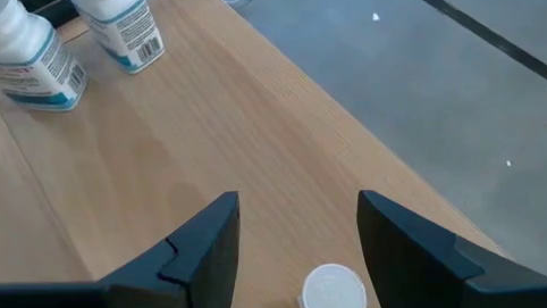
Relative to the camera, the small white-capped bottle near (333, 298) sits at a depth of 15.3 cm.
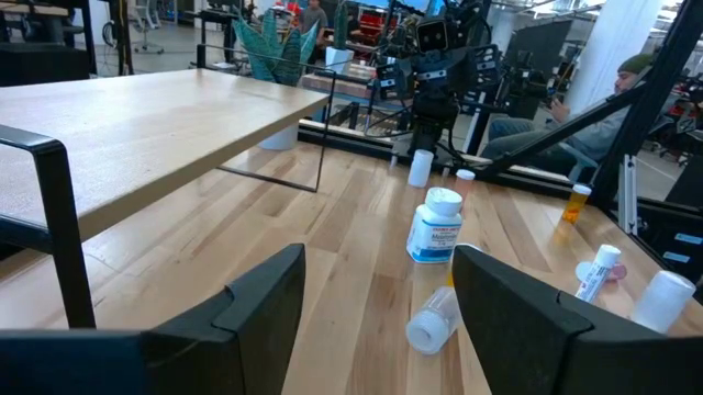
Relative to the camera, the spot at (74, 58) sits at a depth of 291.6 cm.
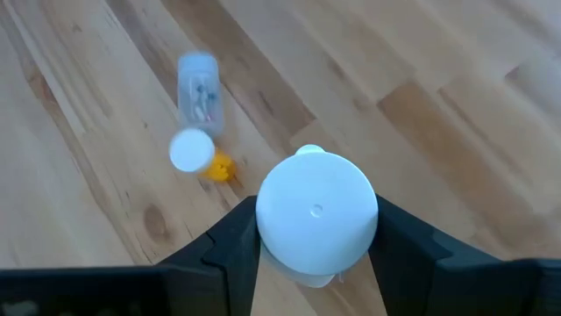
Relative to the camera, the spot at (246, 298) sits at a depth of 8.3 cm.
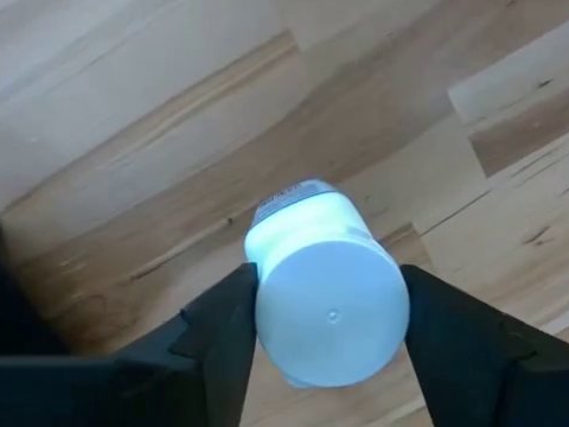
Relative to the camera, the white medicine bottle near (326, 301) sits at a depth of 9.2 cm.
